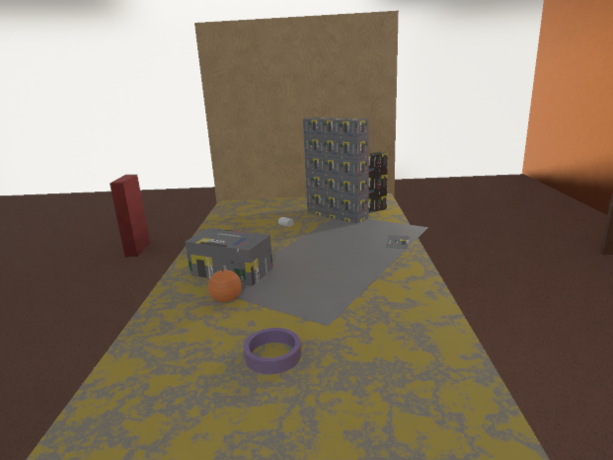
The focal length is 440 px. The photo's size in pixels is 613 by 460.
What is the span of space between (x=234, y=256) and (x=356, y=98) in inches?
31.72

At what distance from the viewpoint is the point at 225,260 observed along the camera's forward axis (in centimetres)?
95.8

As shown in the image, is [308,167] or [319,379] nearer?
[319,379]

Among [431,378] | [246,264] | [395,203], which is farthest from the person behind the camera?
[395,203]

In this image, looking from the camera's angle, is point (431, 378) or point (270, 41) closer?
point (431, 378)

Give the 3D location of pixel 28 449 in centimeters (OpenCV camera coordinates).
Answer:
(-112.4, 88.6, 174.7)

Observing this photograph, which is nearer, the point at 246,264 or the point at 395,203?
the point at 246,264

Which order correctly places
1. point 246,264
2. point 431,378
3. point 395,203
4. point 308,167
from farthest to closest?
point 395,203 → point 308,167 → point 246,264 → point 431,378

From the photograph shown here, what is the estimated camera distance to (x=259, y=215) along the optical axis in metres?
1.419

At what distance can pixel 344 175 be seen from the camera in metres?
1.279

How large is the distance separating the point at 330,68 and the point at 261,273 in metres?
0.810

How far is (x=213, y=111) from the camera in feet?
4.940

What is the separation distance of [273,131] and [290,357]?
1.012 m

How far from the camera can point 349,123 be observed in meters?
1.213

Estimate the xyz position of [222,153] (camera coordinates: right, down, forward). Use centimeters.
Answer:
(-30.0, -27.4, 155.6)

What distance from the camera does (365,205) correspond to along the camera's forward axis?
51.64 inches

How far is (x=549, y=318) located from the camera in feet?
8.073

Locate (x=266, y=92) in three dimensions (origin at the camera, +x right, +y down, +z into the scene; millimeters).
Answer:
(-138, -468, 1480)

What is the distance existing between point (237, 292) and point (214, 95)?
0.866 meters

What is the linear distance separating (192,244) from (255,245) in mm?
149

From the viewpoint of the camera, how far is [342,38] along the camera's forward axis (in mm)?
1418

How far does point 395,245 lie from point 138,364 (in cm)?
67.9

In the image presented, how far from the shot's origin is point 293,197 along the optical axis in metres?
1.596
